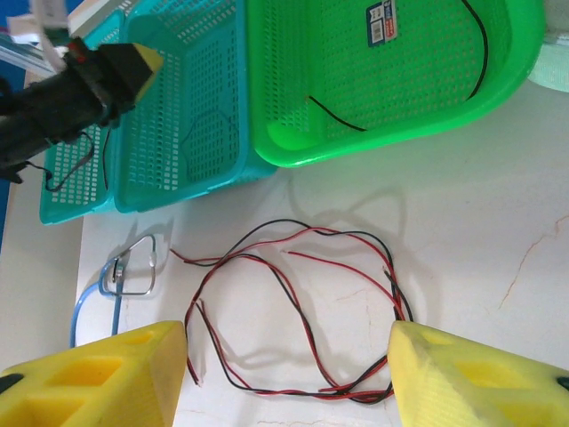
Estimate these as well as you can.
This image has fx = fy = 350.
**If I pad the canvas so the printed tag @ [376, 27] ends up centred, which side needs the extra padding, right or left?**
right

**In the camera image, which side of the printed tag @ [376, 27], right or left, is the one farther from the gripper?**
right

